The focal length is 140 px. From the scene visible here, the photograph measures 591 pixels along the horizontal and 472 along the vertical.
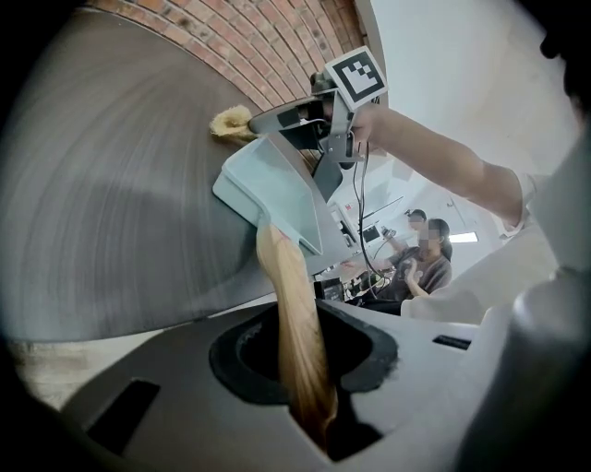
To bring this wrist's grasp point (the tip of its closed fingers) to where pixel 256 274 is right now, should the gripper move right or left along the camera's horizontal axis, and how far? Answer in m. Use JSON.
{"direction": "left", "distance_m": 0.049}

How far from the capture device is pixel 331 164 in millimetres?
1012

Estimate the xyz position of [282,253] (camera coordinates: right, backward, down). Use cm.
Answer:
(-1.1, -9.6, 1.4)

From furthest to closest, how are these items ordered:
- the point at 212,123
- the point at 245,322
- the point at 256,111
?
the point at 256,111
the point at 212,123
the point at 245,322

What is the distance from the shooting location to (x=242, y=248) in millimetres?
131

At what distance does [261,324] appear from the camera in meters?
0.07

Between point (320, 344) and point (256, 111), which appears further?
point (256, 111)

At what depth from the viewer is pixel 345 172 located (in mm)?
1337

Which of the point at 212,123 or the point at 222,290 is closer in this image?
the point at 222,290

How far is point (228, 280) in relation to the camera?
0.338 ft

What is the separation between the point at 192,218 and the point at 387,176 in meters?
1.84

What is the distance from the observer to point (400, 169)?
4.012ft

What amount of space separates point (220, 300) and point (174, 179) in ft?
0.35

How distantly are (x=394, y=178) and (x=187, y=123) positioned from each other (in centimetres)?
199.6

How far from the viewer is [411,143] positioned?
157mm

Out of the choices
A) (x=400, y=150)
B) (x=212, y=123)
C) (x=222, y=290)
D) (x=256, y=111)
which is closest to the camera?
(x=222, y=290)

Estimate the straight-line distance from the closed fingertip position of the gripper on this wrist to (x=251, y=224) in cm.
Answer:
10.0

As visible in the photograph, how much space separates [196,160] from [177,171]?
0.107 feet

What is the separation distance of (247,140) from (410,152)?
26.3 cm

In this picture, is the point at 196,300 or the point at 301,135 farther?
the point at 301,135

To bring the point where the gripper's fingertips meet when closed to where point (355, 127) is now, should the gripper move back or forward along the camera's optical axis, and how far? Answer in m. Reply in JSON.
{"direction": "forward", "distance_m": 0.060}

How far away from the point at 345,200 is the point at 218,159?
1.58 meters

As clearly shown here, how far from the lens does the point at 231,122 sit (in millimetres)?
160

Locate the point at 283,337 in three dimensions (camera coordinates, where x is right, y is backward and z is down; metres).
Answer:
(-0.008, -0.072, 0.063)

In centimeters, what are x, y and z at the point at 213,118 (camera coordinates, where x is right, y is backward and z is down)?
(-14.7, -17.9, -20.2)

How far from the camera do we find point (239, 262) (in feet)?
0.40

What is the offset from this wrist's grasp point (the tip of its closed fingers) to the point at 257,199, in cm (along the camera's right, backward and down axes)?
(-4.7, -1.7, -8.6)
